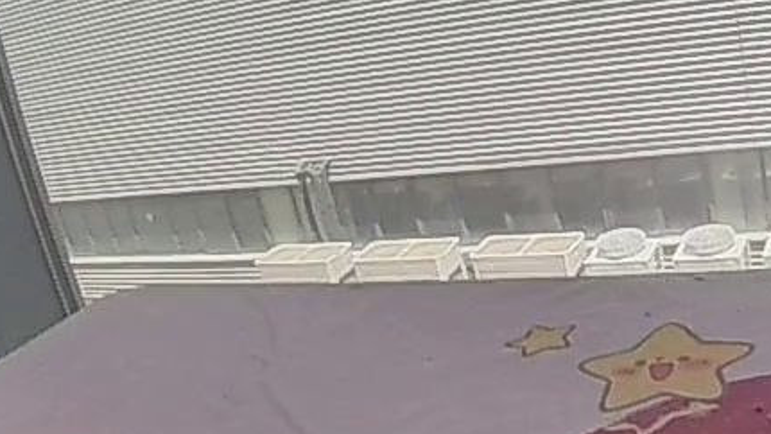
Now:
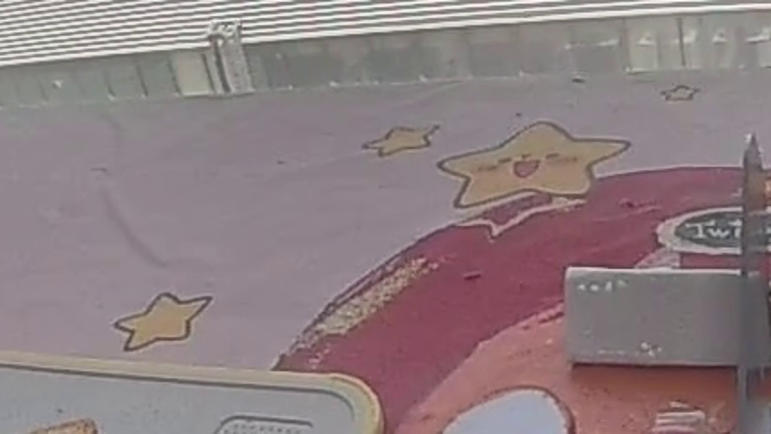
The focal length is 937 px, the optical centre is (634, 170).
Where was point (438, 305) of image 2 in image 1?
out of view
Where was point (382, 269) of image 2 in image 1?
out of view
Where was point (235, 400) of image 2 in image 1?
out of view
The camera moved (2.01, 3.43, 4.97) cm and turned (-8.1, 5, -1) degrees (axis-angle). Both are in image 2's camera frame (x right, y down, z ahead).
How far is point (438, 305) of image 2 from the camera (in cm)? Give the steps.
In image 1: out of view, so can't triangulate
Depth by eye ~ 31.9 cm
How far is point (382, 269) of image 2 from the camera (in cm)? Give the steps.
In image 1: out of view, so can't triangulate
Depth by eye ~ 34.5 cm
